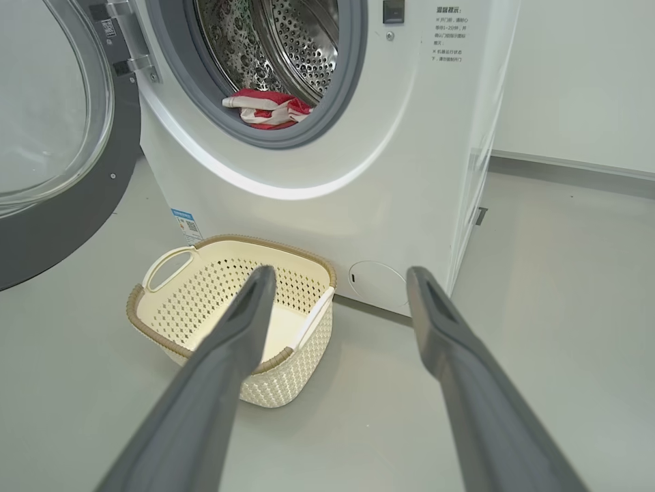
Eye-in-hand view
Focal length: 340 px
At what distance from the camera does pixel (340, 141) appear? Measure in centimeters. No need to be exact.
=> 47 centimeters
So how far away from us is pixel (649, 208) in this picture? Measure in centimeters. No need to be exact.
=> 83 centimeters
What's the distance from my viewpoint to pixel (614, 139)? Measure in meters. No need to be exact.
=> 0.80 meters
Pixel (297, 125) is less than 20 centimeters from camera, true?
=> Nope
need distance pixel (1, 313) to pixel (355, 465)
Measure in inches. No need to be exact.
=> 33 inches
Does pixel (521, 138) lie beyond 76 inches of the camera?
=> Nope
